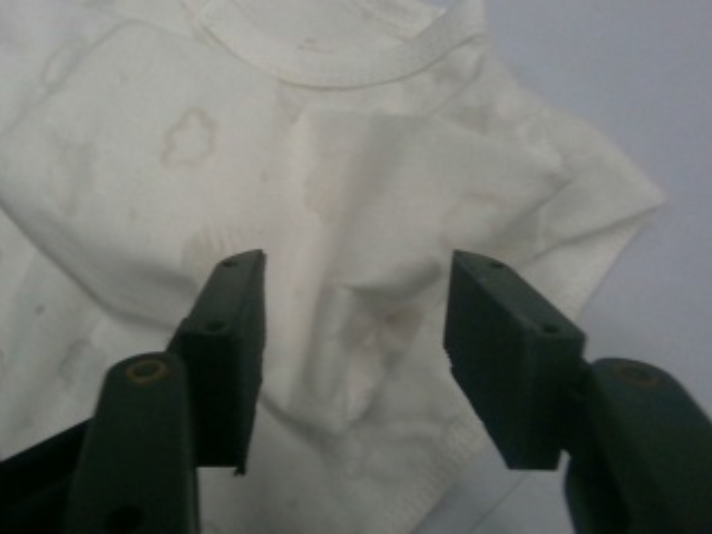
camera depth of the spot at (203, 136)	13 centimeters
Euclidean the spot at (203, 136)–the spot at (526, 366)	10 centimeters
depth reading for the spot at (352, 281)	12 centimeters
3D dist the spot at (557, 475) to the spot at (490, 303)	7 centimeters
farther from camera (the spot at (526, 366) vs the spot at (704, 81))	The spot at (704, 81)
